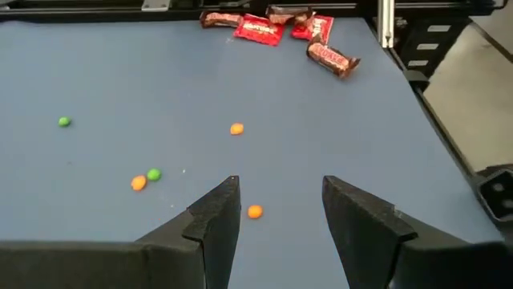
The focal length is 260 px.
What depth would a depth sensor at the camera report for the red candy wrapper at (255, 29)? Report lengths in cm. A rough figure will do.
=> approximately 47 centimeters
The red candy wrapper at (255, 29) — real length? Report lengths in cm. A rough figure will do.
=> approximately 8 centimeters
